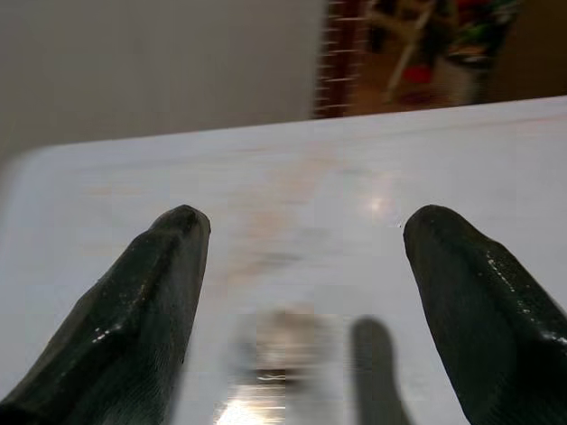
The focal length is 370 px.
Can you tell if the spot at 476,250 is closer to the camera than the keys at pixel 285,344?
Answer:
yes
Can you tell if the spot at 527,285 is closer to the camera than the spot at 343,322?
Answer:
yes
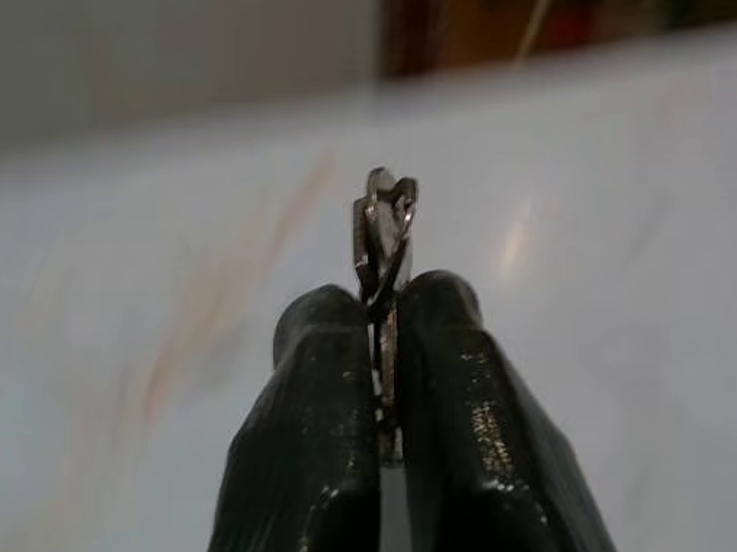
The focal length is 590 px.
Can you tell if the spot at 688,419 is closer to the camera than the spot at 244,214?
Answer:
yes
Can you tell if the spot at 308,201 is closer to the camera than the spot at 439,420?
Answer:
no
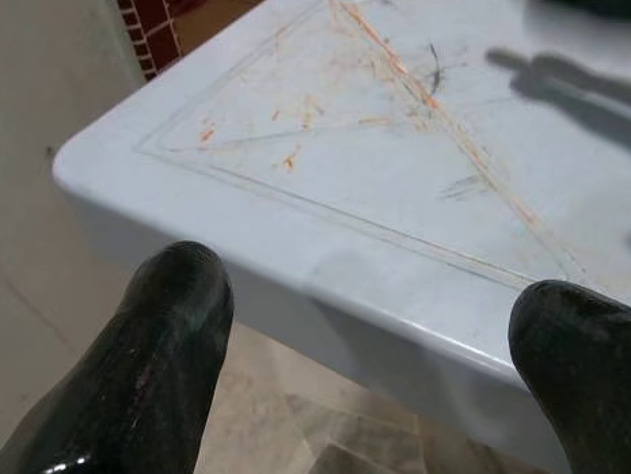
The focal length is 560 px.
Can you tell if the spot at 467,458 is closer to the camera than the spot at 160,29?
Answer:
no
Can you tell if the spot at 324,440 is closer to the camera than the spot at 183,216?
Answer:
no
